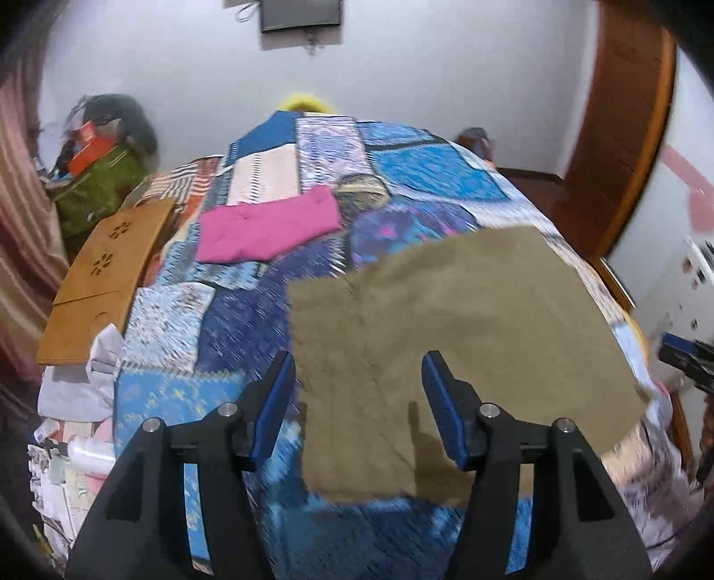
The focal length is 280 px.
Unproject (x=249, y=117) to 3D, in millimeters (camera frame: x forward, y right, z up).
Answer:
(1198, -596, 932)

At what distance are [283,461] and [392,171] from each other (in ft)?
1.790

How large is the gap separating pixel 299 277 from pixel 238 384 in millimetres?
135

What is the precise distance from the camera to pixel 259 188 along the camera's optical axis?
0.549 metres

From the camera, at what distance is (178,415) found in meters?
0.224

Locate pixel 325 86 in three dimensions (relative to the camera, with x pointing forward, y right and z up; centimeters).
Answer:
(116.4, -17.5, 107.6)

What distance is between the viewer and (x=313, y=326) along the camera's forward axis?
0.640 feet

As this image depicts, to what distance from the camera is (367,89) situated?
3.987 feet

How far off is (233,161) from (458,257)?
0.622 metres

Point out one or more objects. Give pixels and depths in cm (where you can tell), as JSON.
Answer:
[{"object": "patchwork bedspread", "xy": [402, 179], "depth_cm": 49.3}, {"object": "wooden board", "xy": [107, 277]}, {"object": "folded pink garment", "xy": [268, 230], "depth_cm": 45.1}, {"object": "green bag", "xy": [98, 188]}]

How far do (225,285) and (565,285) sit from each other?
471mm

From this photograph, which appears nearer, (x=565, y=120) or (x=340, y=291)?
(x=340, y=291)

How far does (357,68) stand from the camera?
1113 mm

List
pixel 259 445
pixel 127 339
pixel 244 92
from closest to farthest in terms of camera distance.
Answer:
pixel 259 445, pixel 127 339, pixel 244 92

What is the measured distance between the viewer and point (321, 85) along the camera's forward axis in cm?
115.8

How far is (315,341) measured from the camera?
0.187m

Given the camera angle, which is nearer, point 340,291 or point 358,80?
point 340,291

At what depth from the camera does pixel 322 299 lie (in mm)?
215
